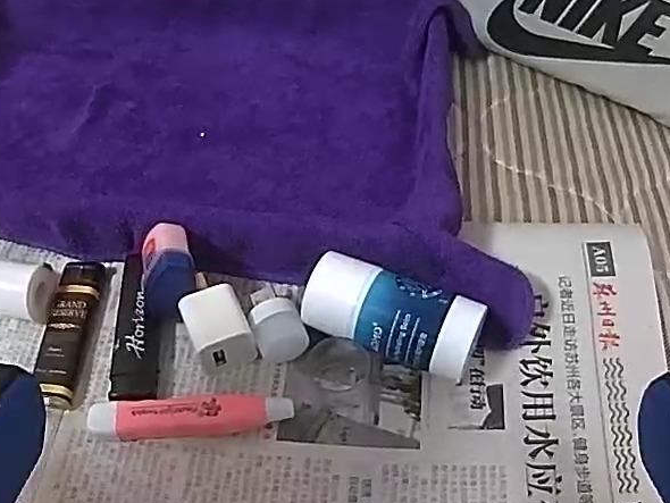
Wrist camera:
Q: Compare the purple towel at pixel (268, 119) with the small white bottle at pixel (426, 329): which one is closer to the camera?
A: It looks like the small white bottle is nearer.
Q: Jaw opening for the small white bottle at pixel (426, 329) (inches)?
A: Probably around 1.3 in.
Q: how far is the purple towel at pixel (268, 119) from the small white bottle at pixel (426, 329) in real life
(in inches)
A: My estimate is 7.0 in.
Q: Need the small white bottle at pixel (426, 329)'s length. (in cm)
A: It's 7.5 cm long.
